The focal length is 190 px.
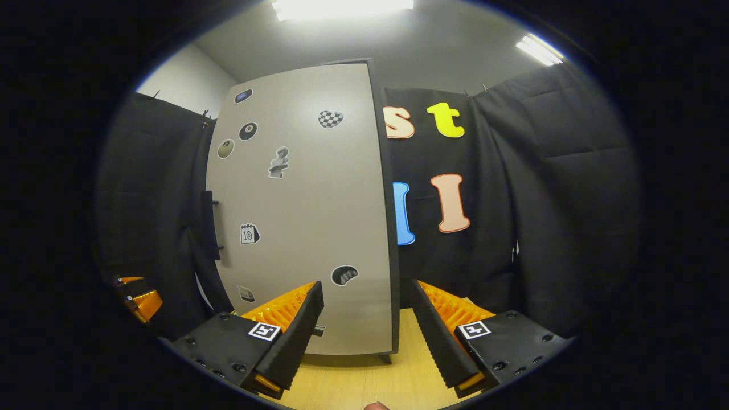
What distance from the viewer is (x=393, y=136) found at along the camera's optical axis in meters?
0.853

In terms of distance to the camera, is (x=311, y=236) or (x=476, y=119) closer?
(x=311, y=236)

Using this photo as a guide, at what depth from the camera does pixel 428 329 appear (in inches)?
3.40

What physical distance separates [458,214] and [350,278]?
2.299 ft

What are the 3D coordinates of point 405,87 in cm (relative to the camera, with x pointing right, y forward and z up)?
(26.0, 91.1, 90.2)

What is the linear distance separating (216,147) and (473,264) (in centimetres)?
110.7

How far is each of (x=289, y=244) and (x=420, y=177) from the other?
703 millimetres

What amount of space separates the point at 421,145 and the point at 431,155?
0.079 m

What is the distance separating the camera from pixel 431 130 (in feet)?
2.786

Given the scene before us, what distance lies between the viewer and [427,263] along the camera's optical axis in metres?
0.791

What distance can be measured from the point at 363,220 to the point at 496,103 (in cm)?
109.3

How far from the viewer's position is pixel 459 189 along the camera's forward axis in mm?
806

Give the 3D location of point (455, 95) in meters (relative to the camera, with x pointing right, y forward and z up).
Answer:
(0.596, 0.869, 0.853)

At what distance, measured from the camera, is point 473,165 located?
808 millimetres

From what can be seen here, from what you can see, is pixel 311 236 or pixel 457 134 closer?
pixel 311 236

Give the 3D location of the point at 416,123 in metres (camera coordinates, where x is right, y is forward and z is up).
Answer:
(0.279, 0.860, 0.528)

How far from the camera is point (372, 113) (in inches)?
12.20

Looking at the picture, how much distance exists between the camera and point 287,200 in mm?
293

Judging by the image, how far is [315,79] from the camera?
303 millimetres

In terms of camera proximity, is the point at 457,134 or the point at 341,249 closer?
the point at 341,249

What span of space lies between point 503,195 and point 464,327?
36.29 inches
